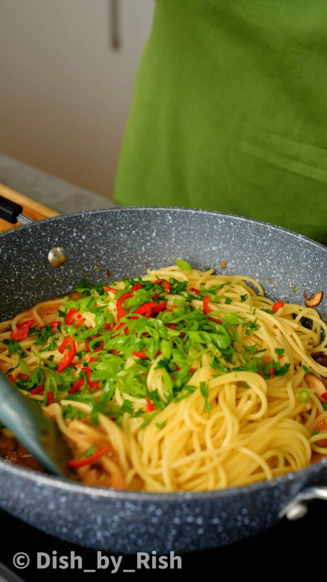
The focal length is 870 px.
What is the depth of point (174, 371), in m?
0.70
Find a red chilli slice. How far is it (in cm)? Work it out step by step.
Position in the image: (88, 458)
Edge pixels: (69, 466), (110, 449)
Span in pixels = sqrt((110 - 69)^2 + (466 - 449)^2) = 44 px
Physical span ≈ 3.2 cm
Distance from the camera = focal length * physical span / span in pixels = 870 * 3.2 / 44 = 63.3 cm
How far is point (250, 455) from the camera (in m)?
0.65
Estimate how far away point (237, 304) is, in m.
0.81
